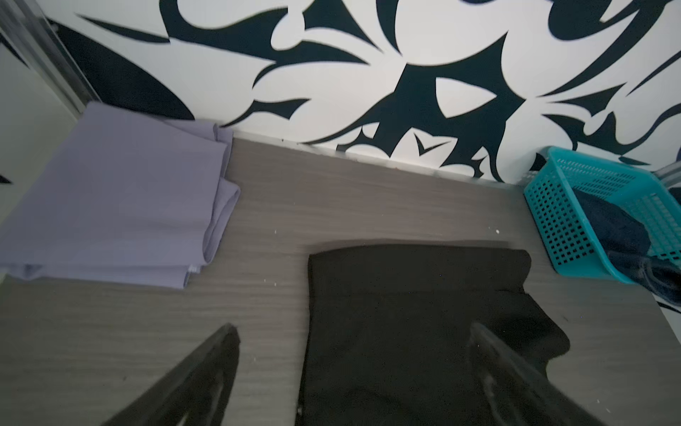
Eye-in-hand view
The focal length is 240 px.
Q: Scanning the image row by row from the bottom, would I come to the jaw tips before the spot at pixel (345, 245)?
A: Yes.
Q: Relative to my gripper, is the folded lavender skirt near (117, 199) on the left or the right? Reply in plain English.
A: To center on the folded lavender skirt near (117, 199), the arm must translate left.
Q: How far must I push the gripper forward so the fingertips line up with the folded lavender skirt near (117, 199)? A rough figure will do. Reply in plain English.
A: In the pointing direction, the distance still to close between the jaws and the folded lavender skirt near (117, 199) is 20 cm.
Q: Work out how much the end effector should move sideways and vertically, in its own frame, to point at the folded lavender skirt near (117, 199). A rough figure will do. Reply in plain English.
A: The in-plane displacement from the gripper axis to the folded lavender skirt near (117, 199) amounts to 28 cm to the left and 4 cm down.
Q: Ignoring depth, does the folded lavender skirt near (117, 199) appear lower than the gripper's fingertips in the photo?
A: No.
